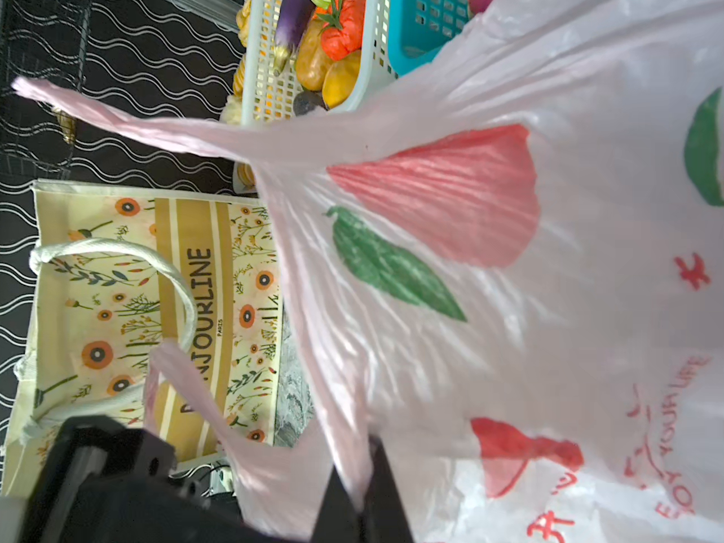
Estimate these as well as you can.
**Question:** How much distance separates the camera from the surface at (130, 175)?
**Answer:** 0.639m.

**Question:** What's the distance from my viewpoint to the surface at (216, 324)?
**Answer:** 0.509m.

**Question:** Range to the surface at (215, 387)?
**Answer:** 0.515m.

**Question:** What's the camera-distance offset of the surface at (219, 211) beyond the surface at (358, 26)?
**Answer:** 0.154m.

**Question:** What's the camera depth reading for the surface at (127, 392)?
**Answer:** 0.430m.

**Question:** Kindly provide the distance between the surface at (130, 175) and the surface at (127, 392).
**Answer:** 0.377m.

